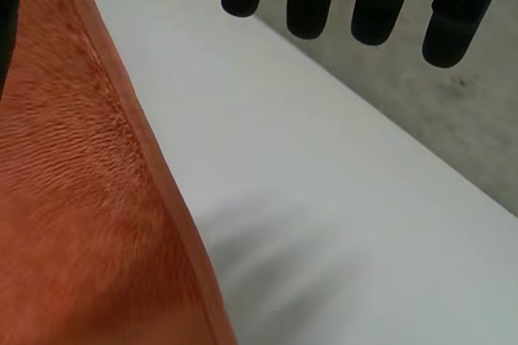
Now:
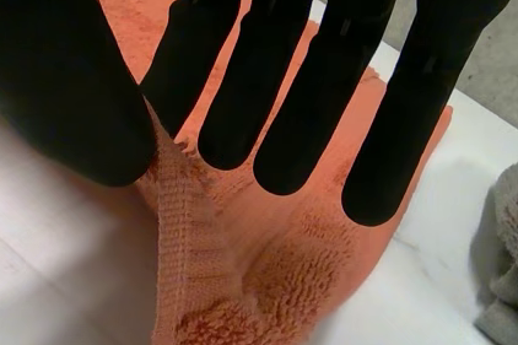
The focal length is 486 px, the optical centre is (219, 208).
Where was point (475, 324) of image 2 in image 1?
out of view
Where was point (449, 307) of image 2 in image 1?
out of view
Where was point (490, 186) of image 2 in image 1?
out of view
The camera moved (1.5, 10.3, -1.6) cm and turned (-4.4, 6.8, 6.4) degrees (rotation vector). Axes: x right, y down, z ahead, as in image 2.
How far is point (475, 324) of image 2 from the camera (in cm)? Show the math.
Same point in image 1: out of view, so can't triangulate
Depth by eye ≈ 21.7 cm
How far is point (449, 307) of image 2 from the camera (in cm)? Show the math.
Same point in image 1: out of view, so can't triangulate
Depth by eye ≈ 21.8 cm
